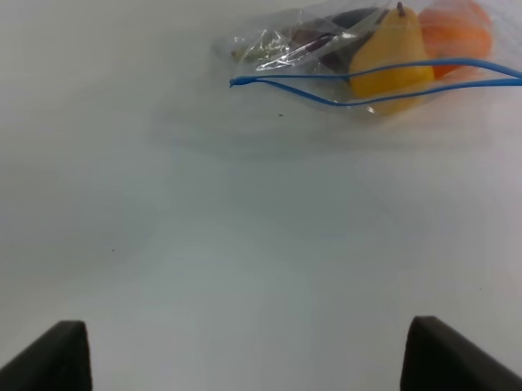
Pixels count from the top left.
[request] Scanning this image left to right, as in English, would you reach the bag at <377, 55> before or after the centre?
[reply] After
[request] Turning the image 90 degrees counterclockwise, in which half would the pear at <397, 43> land, bottom or top?
[reply] Top
